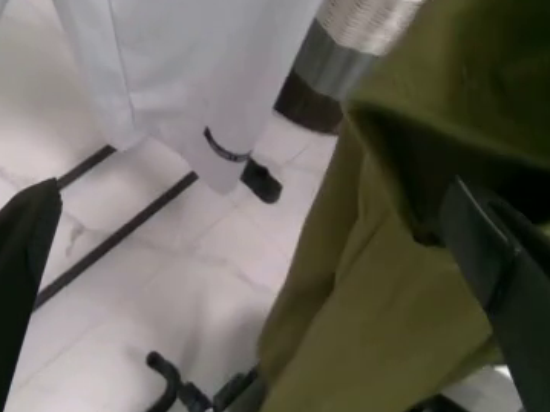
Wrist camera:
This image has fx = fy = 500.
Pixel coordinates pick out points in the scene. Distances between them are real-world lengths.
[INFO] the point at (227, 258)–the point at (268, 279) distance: 3.2in
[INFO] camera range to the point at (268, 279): 34.9in
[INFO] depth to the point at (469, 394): 24.5in
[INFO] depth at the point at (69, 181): 33.2in
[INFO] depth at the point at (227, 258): 34.6in
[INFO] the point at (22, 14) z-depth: 38.9in
